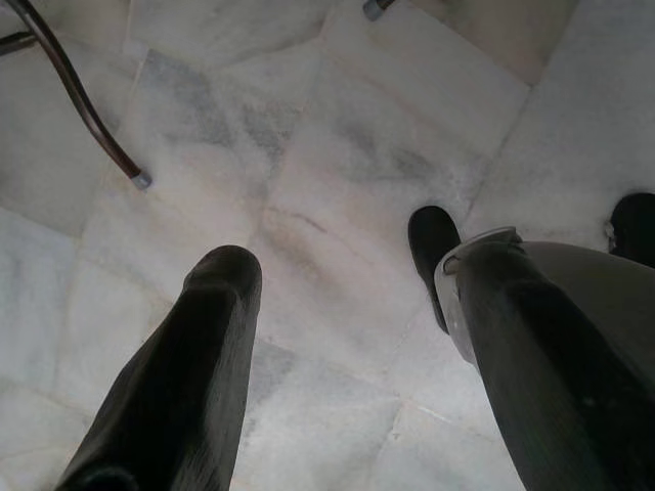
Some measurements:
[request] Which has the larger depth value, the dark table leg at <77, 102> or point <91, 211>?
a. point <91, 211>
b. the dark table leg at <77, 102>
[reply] a. point <91, 211>
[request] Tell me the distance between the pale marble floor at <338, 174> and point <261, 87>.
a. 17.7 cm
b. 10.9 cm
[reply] a. 17.7 cm
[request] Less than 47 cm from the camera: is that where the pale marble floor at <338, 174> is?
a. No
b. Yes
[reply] a. No
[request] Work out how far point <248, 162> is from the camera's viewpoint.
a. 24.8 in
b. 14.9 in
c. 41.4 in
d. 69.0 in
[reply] a. 24.8 in
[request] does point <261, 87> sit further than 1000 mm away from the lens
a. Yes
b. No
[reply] b. No
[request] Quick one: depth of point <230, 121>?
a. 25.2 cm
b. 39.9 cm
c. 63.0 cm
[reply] c. 63.0 cm
